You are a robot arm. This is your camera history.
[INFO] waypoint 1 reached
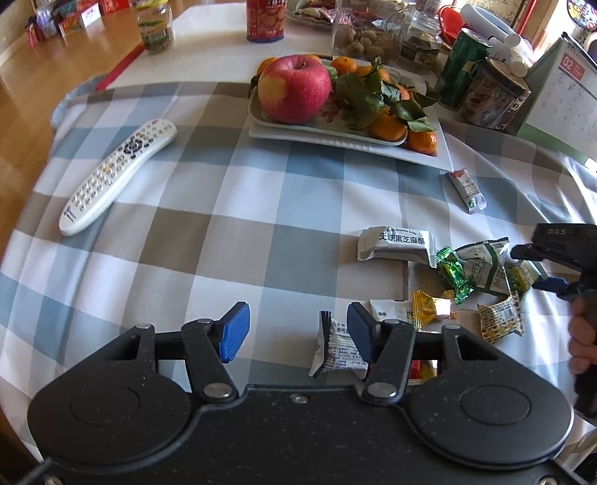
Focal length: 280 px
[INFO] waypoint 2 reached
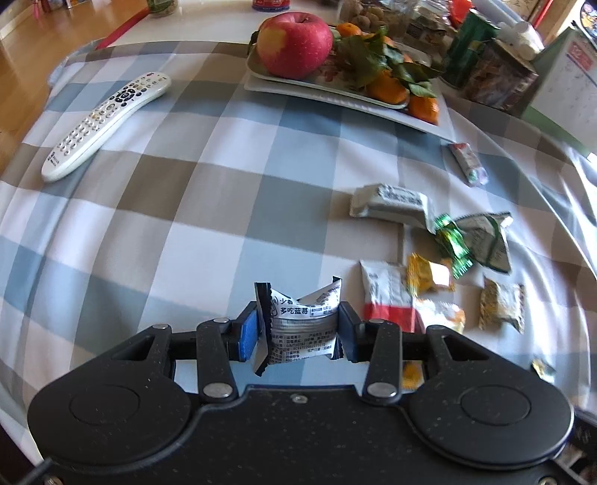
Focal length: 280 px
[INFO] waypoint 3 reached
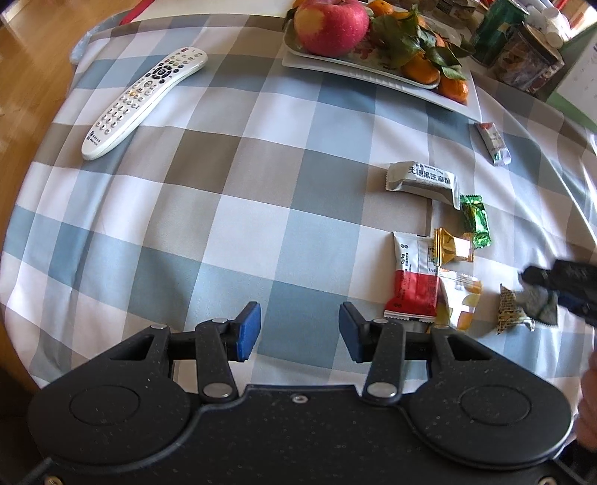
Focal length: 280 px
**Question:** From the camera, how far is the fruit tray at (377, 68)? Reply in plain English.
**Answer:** Seen from the camera, the fruit tray at (377, 68) lies at a depth of 25.9 centimetres.

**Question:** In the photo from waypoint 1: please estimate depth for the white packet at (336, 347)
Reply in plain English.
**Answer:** From where the picture was taken, the white packet at (336, 347) is about 19.3 centimetres away.

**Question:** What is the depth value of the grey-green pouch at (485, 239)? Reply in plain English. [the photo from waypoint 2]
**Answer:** As far as I can tell, the grey-green pouch at (485, 239) is 21.9 centimetres from the camera.

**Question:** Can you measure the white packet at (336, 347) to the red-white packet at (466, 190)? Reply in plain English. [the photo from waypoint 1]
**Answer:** A straight line from the white packet at (336, 347) to the red-white packet at (466, 190) would be 24.3 centimetres long.

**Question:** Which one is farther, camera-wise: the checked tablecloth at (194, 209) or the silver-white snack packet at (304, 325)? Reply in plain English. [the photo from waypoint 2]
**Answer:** Ranking the checked tablecloth at (194, 209) and the silver-white snack packet at (304, 325) by depth, the farther comes out as the checked tablecloth.

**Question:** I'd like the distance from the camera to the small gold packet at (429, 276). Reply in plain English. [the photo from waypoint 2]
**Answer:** From the lens, the small gold packet at (429, 276) is about 20.5 centimetres away.

